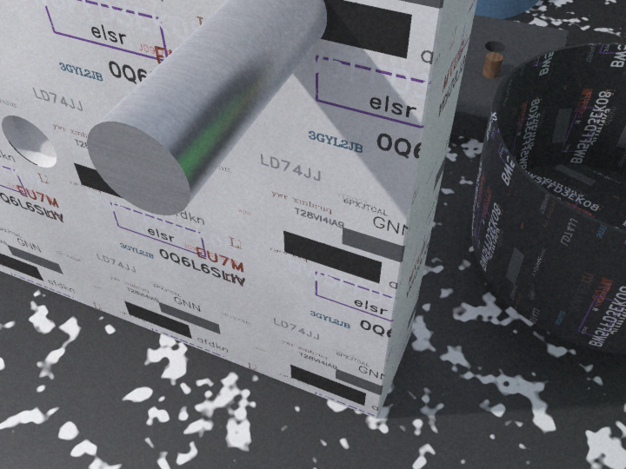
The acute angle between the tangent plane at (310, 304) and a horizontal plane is 90°.
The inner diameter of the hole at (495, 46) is 12 millimetres.
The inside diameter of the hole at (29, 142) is 19 millimetres.
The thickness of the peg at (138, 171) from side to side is 18 millimetres.
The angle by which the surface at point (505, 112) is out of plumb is 2°.
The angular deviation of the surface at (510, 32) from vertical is 90°.
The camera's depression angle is 48°.
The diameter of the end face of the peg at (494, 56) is 9 millimetres.
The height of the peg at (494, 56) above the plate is 11 millimetres.
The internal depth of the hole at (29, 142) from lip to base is 5 millimetres.
